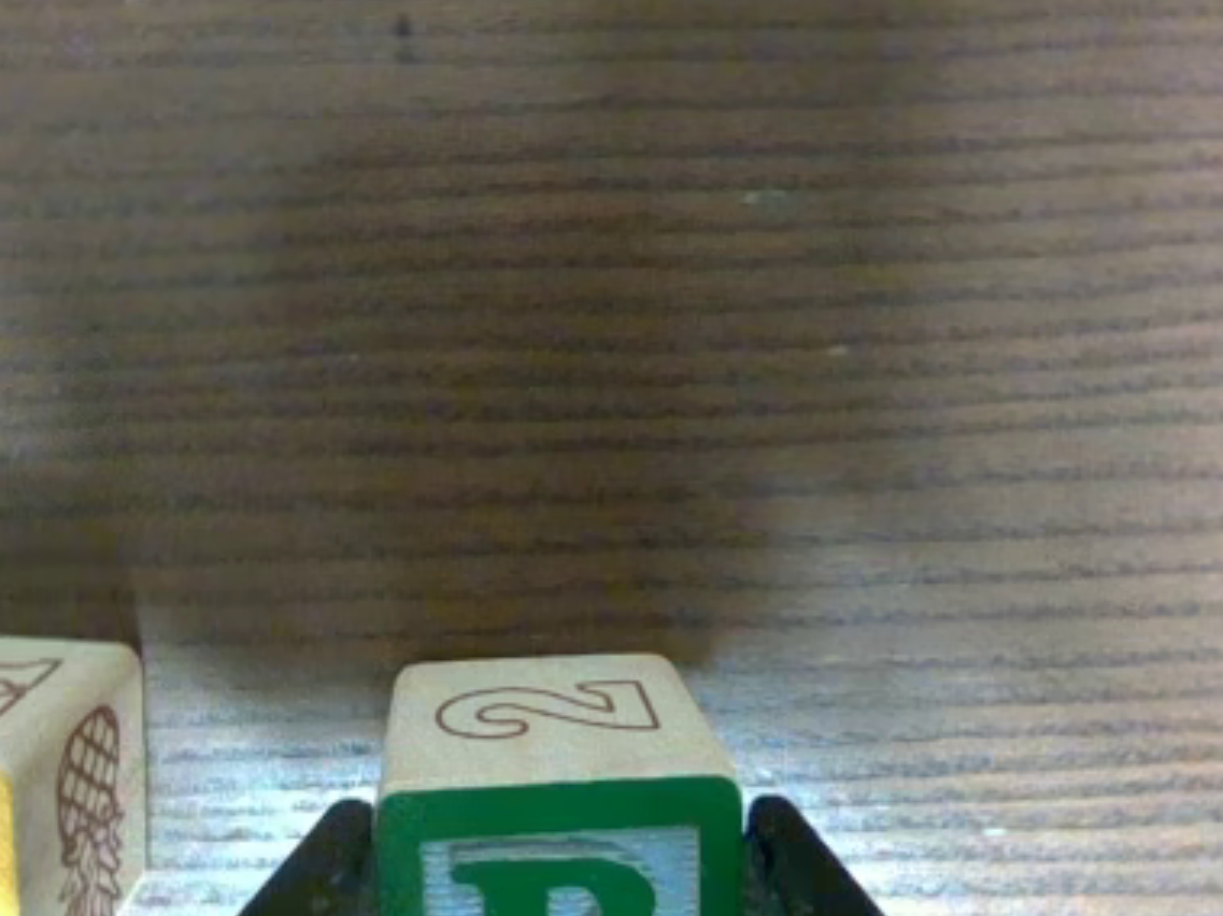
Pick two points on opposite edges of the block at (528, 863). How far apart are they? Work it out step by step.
True size ≈ 2.7 cm
Edges: (378, 865), (740, 861)
Size in the image = √((740 - 378)² + (865 - 861)²) = 362 px
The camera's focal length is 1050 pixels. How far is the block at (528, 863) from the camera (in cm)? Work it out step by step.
Distance from the camera = focal length · true size / size in the image = 1050 · 2.7 / 362 = 7.8 cm
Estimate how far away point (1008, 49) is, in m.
0.103
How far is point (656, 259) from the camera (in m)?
0.106
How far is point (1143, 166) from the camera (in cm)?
10.5
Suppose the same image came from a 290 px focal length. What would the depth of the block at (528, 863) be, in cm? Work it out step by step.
Distance from the camera = focal length · true size / size in the image = 290 · 2.7 / 362 = 2.2 cm
